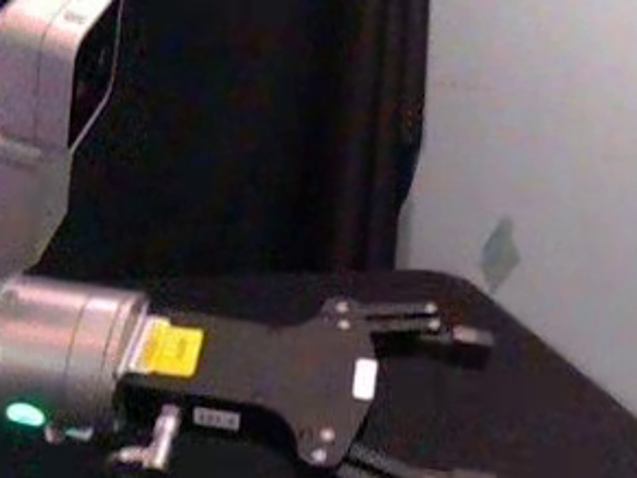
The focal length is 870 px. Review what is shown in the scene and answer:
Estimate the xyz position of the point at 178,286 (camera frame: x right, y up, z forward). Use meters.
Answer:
(-0.125, -0.044, 0.808)

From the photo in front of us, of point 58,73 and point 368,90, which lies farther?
point 368,90

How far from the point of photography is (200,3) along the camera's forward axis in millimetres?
899

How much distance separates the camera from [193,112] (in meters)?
0.929

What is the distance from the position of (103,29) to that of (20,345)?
131 mm

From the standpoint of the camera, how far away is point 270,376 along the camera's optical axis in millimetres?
344

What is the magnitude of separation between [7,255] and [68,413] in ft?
0.224

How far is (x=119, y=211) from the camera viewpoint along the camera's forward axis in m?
0.932

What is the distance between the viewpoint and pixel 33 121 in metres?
0.264

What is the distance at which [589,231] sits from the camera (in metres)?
0.665

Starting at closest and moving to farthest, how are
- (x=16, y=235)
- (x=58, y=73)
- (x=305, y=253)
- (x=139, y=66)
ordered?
(x=58, y=73) → (x=16, y=235) → (x=139, y=66) → (x=305, y=253)

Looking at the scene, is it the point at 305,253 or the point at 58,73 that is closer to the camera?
the point at 58,73

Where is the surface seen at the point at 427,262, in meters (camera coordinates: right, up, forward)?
(0.124, -0.026, 0.962)

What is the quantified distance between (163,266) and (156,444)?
65.2cm

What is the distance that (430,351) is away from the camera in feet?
1.243

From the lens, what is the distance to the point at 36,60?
0.817 ft

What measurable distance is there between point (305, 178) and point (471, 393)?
1.405 ft

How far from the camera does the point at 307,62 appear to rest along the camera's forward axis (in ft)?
3.138

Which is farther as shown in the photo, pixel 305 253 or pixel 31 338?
pixel 305 253

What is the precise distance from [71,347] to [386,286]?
52.4 centimetres

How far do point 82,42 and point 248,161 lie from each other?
717 millimetres

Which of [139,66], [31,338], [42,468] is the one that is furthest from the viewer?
[139,66]

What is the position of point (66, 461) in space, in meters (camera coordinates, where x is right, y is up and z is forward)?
(-0.145, -0.130, 0.518)
